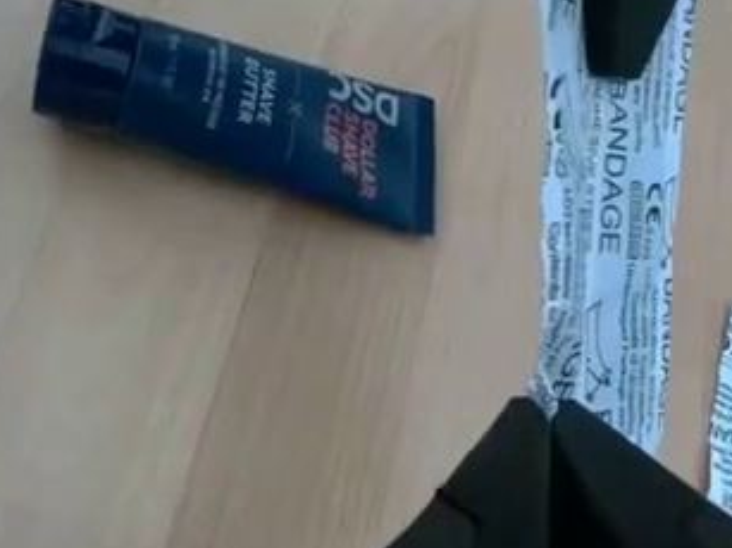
> If the arm must stay on the far side of the dark blue tube @ x=232, y=106 from the white printed bandage packet strip @ x=606, y=189, which side of the dark blue tube @ x=232, y=106 should it be on, left or right?
left
> To push the dark blue tube @ x=232, y=106 toward the white printed bandage packet strip @ x=606, y=189, which side of the dark blue tube @ x=232, y=106 does my hand go on, right or left, from the camera's view?
left
